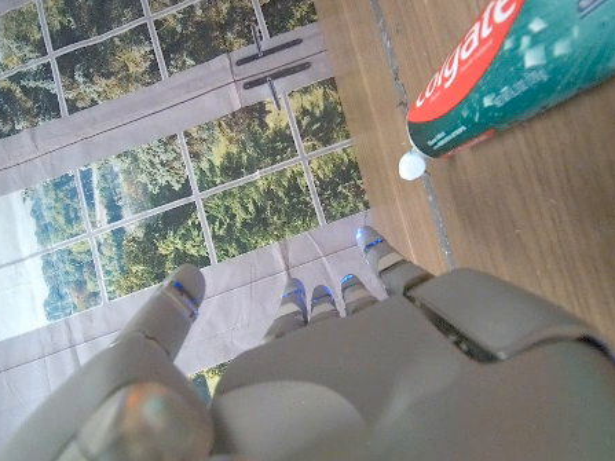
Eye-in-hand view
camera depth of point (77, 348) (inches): 20.3
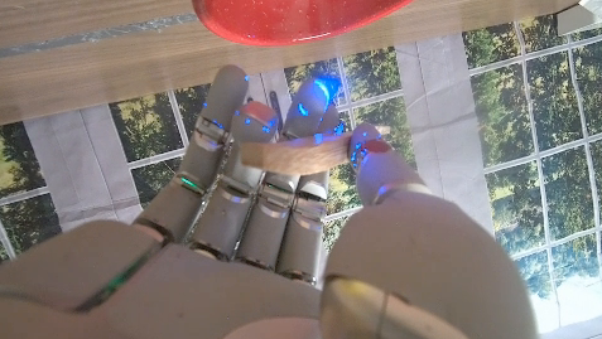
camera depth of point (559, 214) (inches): 26.0
